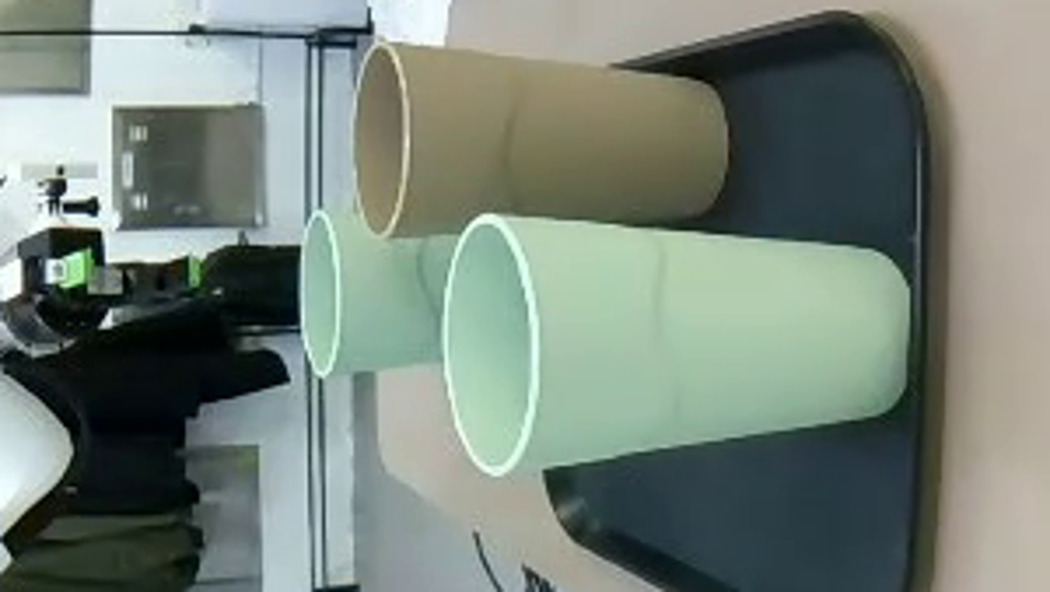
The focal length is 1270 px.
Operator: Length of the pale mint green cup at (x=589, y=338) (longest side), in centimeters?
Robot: About 17.0 centimeters.
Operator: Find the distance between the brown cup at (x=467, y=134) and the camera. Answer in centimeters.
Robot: I'd estimate 50.8 centimeters.
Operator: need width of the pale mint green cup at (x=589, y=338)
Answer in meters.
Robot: About 0.072 meters across.
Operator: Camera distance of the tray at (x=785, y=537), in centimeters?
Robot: Around 54.4 centimeters.
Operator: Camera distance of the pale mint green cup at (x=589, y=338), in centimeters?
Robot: 39.1 centimeters from the camera.
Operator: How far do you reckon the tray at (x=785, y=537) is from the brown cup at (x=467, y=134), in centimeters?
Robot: Somewhere around 22.0 centimeters.
